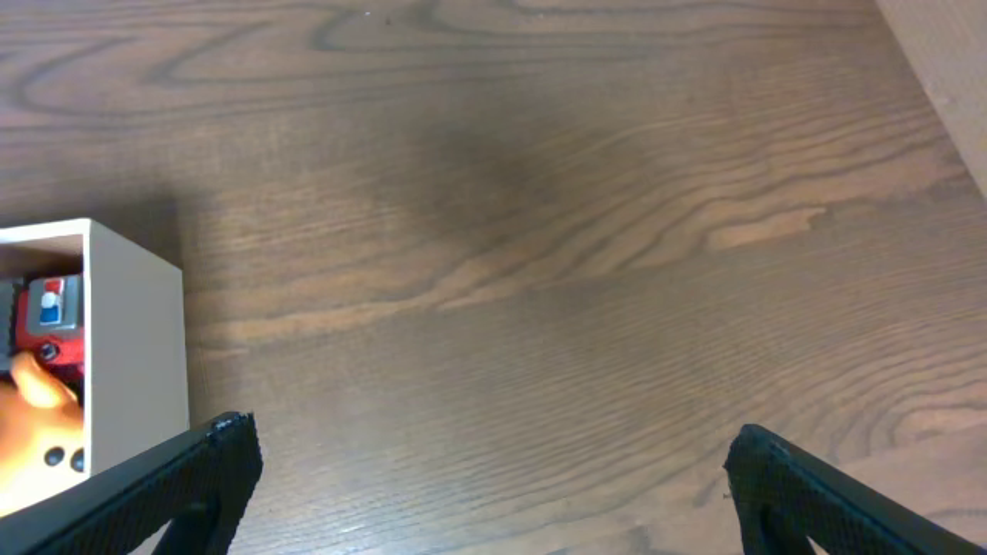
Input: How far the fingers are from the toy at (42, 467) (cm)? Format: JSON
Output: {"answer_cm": 30.3}
